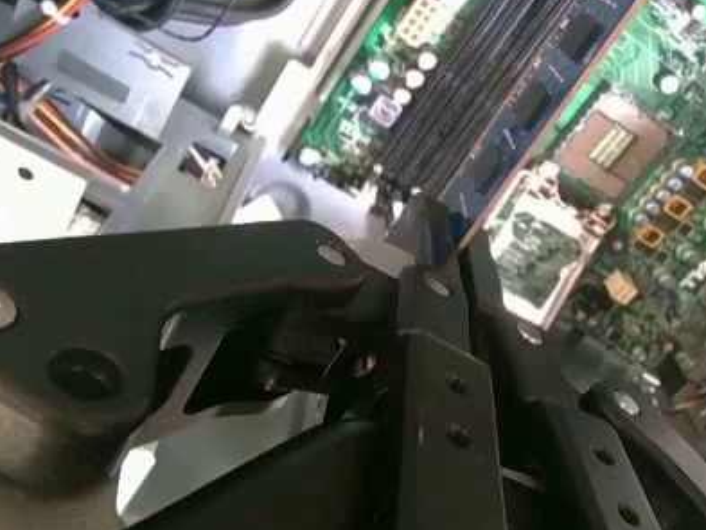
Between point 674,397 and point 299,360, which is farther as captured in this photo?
point 674,397

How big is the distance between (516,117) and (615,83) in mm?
179

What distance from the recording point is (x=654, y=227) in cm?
32.8

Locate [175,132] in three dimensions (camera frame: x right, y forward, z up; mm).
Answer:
(-71, 292, 53)

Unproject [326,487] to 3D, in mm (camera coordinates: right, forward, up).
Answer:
(-3, 76, -24)

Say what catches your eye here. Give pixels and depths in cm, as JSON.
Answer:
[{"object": "ram", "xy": [582, 29], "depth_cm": 13.6}]

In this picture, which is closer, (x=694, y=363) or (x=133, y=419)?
(x=133, y=419)

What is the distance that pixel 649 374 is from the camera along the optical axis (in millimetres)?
377

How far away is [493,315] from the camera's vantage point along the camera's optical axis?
0.407ft

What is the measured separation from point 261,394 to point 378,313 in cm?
2.2

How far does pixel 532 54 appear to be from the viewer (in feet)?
0.95

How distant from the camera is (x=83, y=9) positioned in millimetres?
255

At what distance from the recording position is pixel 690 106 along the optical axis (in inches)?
11.86

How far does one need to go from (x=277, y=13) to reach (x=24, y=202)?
0.520 feet

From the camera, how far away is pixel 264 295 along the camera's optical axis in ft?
0.32

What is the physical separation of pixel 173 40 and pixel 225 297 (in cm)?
25.2

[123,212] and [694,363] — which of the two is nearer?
[123,212]

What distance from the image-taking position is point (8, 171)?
175mm
